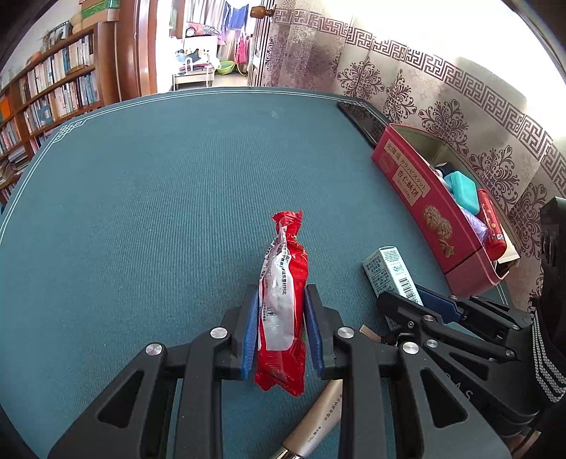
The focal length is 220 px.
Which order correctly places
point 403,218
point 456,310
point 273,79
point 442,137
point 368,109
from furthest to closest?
1. point 273,79
2. point 368,109
3. point 442,137
4. point 403,218
5. point 456,310

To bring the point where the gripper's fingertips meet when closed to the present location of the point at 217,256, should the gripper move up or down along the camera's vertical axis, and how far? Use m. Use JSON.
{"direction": "up", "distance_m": 0.019}

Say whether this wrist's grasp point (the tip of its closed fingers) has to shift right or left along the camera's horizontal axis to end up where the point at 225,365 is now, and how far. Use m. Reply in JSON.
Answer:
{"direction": "left", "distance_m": 0.019}

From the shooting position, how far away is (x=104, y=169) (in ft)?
0.632

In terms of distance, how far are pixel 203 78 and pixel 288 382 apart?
3.495 meters

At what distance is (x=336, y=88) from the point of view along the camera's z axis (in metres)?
0.437

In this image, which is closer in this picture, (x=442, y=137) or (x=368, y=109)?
(x=442, y=137)

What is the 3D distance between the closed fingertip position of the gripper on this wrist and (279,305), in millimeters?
27

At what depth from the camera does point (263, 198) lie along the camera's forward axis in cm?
20.1

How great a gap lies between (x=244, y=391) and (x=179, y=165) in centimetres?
22.0

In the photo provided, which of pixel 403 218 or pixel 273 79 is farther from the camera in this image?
pixel 273 79

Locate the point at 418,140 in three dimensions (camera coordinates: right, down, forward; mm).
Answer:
(233, -161, 284)

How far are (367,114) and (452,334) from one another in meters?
0.426

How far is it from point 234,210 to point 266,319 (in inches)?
4.43

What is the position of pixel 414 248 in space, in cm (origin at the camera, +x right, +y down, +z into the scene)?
(14.2, 1.3, 19.9)

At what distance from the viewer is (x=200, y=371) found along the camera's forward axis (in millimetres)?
57

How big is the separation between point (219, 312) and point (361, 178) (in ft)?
0.714

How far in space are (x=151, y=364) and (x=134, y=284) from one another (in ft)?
0.328

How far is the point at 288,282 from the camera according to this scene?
11.0 centimetres

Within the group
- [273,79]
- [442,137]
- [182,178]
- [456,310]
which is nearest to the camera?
[456,310]

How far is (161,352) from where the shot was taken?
2.50 inches

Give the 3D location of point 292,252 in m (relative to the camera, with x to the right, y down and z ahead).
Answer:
(0.008, 0.009, 0.125)

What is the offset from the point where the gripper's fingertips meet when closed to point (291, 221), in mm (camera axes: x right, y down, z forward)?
(8, -44, 6)

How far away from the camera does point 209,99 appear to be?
1.034 ft

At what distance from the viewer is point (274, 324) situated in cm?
10.1

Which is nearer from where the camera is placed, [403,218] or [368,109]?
[403,218]

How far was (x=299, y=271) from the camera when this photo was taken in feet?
0.391
